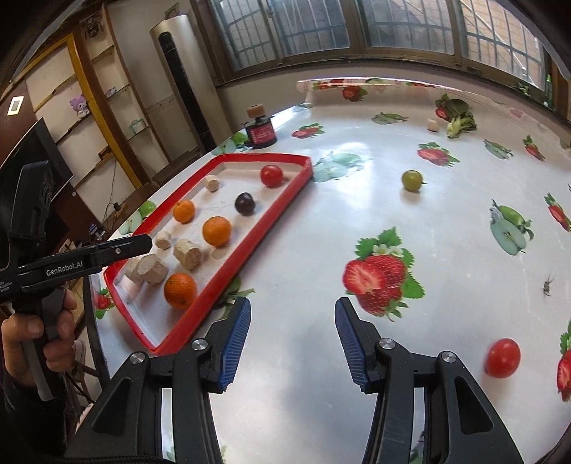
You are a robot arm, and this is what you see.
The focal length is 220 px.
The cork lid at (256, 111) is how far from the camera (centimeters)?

36.4

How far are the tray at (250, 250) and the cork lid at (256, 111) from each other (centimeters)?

30.4

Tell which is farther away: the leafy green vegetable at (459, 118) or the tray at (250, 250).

leafy green vegetable

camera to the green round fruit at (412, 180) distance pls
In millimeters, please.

223

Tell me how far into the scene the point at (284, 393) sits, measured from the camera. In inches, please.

5.4

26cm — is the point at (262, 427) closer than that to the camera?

Yes

